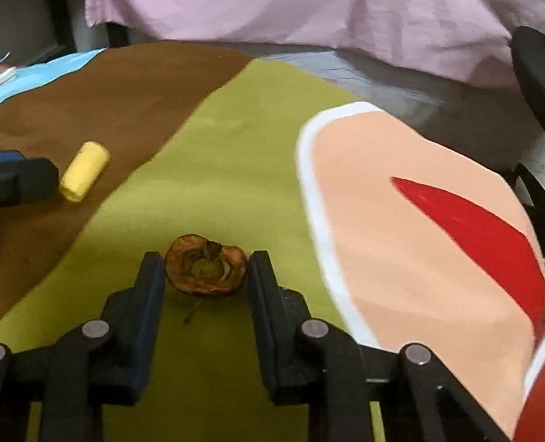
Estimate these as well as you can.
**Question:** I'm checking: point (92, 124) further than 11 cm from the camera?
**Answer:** Yes.

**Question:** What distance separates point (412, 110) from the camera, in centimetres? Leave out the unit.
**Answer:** 91.1

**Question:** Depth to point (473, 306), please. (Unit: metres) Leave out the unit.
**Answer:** 0.124

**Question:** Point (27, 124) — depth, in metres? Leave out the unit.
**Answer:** 0.172

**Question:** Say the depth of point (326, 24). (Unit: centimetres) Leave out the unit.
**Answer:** 79.1

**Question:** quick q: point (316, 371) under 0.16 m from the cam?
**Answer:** Yes.

